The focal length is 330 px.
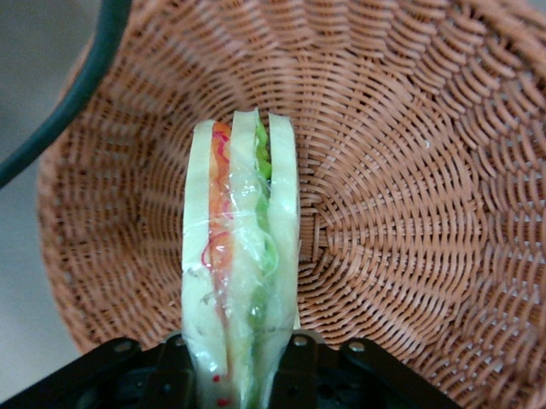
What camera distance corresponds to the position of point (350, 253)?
200 millimetres

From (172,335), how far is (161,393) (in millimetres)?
39

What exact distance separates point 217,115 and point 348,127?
0.259 ft

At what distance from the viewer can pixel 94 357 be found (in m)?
0.106

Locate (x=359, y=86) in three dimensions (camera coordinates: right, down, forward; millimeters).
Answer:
(47, -69, 185)

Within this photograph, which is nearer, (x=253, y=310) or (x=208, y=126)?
(x=253, y=310)

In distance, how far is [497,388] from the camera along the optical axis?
16.6cm

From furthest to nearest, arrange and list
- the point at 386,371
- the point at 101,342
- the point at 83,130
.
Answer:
the point at 101,342
the point at 83,130
the point at 386,371

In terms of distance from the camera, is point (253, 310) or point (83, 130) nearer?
point (253, 310)

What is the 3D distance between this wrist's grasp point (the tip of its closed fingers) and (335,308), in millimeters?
67

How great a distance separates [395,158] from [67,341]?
0.296 m

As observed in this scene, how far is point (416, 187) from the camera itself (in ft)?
0.610

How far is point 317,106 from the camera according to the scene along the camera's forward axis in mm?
191

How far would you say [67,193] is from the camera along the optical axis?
192 mm

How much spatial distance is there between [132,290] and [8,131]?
0.525ft

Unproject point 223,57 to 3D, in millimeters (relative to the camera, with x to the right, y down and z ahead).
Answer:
(-30, -88, 192)

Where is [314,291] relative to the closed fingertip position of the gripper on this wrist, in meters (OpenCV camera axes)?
(0.037, 0.000, 0.045)

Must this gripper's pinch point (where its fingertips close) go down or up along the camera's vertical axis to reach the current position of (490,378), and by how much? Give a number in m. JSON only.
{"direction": "down", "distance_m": 0.036}

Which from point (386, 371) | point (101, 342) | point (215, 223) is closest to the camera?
point (386, 371)

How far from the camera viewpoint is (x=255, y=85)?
19.6 centimetres

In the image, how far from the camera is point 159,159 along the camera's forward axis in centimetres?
21.7

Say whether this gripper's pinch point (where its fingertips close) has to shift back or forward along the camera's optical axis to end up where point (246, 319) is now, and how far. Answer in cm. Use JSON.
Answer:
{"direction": "back", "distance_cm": 5.1}

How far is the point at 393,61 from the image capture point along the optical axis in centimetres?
17.7

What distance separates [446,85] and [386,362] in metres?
0.140

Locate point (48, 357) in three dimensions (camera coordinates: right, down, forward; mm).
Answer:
(-197, 129, 285)

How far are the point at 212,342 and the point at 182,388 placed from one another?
2.3cm

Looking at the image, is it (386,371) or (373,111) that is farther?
(373,111)
